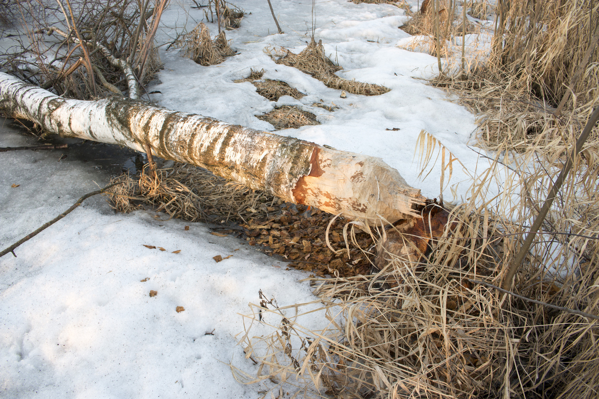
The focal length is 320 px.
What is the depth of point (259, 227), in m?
2.38
